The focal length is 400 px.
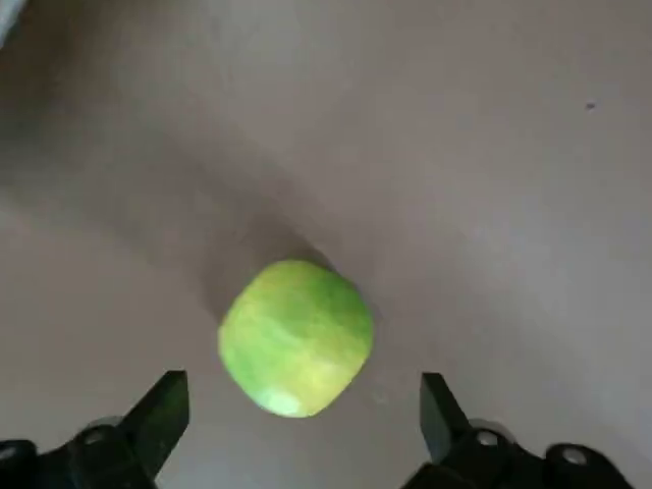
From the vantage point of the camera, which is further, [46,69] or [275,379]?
[46,69]

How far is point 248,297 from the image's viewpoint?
0.667 ft

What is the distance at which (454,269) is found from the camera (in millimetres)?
247

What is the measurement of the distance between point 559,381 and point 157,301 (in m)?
0.274

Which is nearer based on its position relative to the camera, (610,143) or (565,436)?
(610,143)

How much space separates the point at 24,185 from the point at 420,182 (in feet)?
0.791

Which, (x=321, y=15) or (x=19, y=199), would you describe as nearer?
(x=321, y=15)

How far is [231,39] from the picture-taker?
8.53 inches

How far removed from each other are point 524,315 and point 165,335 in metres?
0.236

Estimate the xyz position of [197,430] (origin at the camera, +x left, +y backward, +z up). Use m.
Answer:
(0.094, -0.283, -0.130)

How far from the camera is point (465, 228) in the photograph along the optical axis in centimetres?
24.0

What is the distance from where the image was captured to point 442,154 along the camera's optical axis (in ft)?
0.752

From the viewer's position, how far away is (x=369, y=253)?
24.6cm

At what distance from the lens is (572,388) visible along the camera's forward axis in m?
0.266

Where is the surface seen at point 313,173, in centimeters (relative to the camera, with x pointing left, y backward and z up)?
(0.9, -23.4, 4.5)

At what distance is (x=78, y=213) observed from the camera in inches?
9.63

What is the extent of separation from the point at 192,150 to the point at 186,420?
0.504ft
